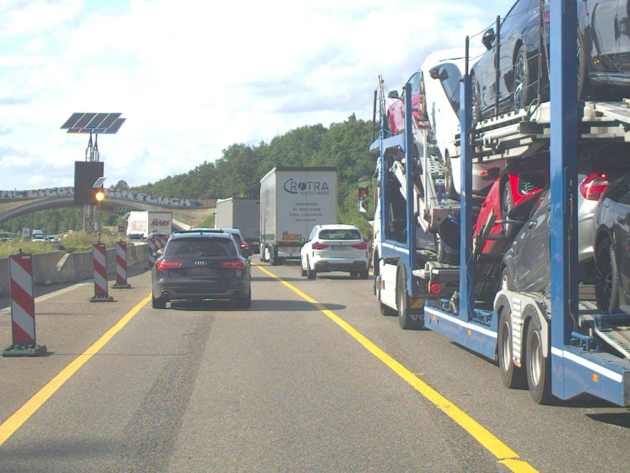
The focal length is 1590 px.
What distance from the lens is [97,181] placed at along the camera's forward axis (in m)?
75.6

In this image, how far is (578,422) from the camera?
12273 mm

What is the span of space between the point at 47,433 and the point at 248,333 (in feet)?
36.4

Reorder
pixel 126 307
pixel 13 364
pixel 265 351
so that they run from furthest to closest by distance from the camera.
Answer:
1. pixel 126 307
2. pixel 265 351
3. pixel 13 364

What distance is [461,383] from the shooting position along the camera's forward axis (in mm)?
15463

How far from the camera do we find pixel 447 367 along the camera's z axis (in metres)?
17.3

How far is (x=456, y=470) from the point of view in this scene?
995 centimetres

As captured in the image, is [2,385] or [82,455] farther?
[2,385]

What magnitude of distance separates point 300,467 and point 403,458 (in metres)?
0.81

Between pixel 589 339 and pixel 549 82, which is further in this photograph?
pixel 549 82

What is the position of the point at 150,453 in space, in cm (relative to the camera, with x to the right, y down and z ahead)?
(-112, 146, 1074)

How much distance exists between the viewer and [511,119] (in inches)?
620

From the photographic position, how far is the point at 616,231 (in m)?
13.2

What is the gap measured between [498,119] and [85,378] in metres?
5.60

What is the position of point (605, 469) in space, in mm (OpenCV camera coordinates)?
(1827, 1453, 10035)

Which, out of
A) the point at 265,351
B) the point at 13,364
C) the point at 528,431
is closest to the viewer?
the point at 528,431

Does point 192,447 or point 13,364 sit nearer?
point 192,447

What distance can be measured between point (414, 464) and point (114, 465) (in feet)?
6.34

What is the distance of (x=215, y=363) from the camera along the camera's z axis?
1775cm

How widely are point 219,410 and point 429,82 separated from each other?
9.79m

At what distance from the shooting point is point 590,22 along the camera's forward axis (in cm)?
1178

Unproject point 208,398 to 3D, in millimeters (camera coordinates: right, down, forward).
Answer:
(-946, 1423, 14038)

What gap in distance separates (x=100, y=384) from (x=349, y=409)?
319cm
